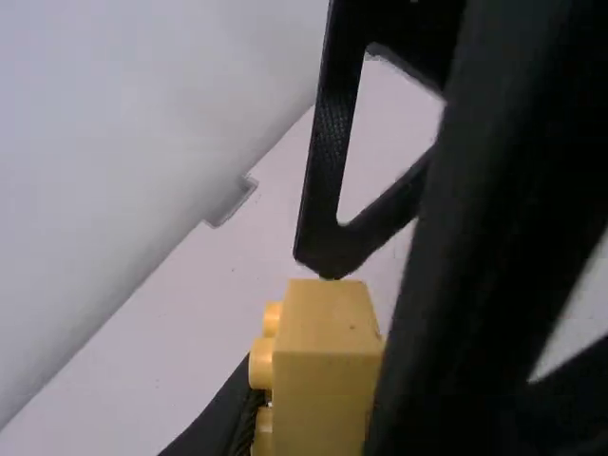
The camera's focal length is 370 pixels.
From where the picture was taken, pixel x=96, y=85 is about 315 mm away.
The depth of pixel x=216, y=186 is 434 mm.
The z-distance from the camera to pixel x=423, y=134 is 355 mm.
